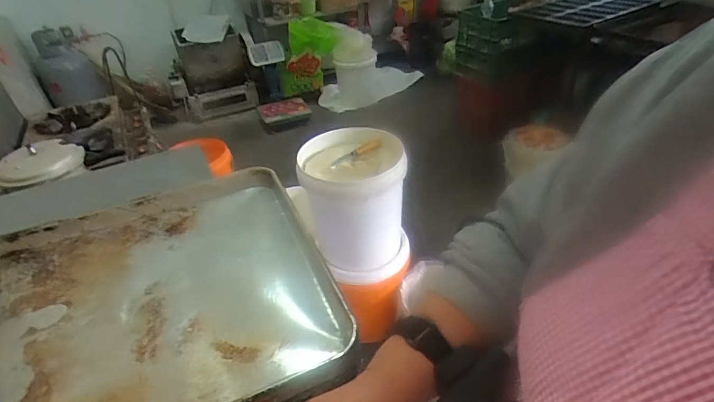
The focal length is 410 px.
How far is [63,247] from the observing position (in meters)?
0.60

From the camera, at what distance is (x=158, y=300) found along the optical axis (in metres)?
0.51

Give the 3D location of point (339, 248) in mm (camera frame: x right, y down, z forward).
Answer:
(-52, 144, 1254)

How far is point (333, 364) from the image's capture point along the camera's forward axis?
41.0 cm

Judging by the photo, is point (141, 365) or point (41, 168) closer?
point (141, 365)

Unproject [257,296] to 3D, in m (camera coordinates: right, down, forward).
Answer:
(-0.126, 0.122, 0.524)

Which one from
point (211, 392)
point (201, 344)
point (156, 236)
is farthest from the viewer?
point (156, 236)

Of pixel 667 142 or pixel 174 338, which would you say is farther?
pixel 174 338

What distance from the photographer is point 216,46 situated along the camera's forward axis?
8.490ft

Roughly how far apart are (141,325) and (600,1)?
2512mm

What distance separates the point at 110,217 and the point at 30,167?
107.4cm

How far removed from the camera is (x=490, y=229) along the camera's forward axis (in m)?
0.39

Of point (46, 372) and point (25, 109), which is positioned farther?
point (25, 109)

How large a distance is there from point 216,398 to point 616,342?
35.4 centimetres

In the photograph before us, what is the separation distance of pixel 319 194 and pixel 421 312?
567 millimetres

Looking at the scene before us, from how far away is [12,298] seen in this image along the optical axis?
0.53m

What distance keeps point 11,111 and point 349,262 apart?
6.610 ft

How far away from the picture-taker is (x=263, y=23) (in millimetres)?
2582

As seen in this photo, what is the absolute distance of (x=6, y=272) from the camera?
57.2 centimetres

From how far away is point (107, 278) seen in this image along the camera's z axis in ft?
1.80

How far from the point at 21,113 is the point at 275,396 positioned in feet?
8.46

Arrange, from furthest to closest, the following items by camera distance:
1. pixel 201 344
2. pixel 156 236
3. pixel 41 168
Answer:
pixel 41 168, pixel 156 236, pixel 201 344

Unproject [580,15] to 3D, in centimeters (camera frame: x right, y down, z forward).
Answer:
(108.3, -90.1, 199.4)
